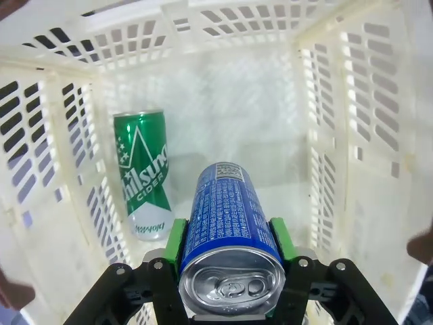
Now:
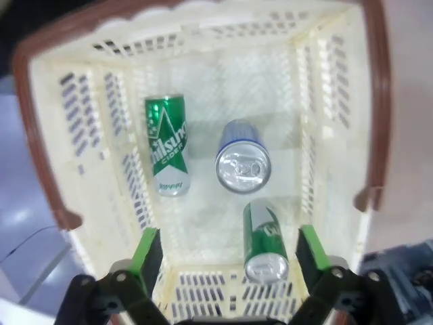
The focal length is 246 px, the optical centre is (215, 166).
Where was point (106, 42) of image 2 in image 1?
[54, 32]
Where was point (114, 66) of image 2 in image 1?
[75, 75]
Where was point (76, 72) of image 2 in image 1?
[22, 82]
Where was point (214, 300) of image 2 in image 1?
out of view
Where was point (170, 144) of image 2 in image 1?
[146, 175]
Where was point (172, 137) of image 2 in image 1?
[149, 166]
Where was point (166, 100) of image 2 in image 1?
[141, 117]
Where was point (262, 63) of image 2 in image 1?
[260, 69]
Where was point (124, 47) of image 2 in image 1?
[83, 42]
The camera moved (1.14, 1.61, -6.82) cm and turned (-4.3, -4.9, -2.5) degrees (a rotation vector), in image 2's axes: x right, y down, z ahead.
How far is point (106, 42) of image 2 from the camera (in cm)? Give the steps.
In image 1: (54, 32)
Lens distortion: too large to triangulate
Estimated depth ≈ 16.7 cm
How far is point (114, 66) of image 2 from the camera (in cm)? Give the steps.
In image 1: (75, 75)
Lens distortion: too large to triangulate
Estimated depth ≈ 27.3 cm
